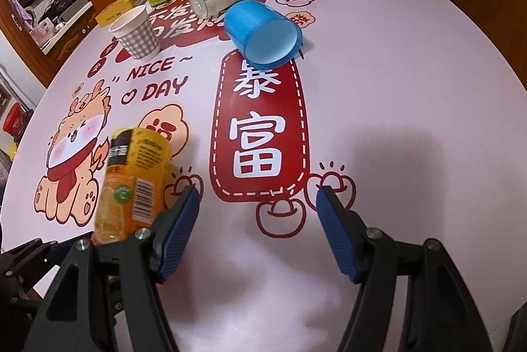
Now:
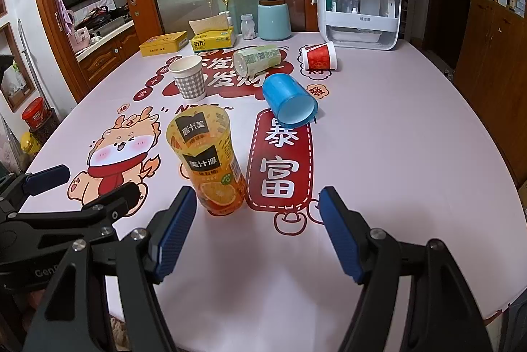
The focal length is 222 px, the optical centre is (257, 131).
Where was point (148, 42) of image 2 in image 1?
[103, 12]
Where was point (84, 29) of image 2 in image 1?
[46, 20]
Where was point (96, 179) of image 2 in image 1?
[54, 183]
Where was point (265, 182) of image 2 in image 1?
[238, 154]
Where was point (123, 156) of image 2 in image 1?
[75, 148]
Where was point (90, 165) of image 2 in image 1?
[49, 167]
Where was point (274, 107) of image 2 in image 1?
[238, 43]
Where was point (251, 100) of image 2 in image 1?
[213, 43]
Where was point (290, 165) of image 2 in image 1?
[272, 123]
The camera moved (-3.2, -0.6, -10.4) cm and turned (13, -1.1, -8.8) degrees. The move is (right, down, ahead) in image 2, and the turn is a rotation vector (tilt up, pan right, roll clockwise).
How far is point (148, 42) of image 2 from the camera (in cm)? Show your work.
Match in image 1: (103, 12)
Lens distortion: too large to triangulate
Estimated depth ≈ 74.4 cm
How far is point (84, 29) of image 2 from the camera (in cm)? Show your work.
Match in image 1: (46, 20)
Lens distortion: too large to triangulate
Estimated depth ≈ 113.6 cm
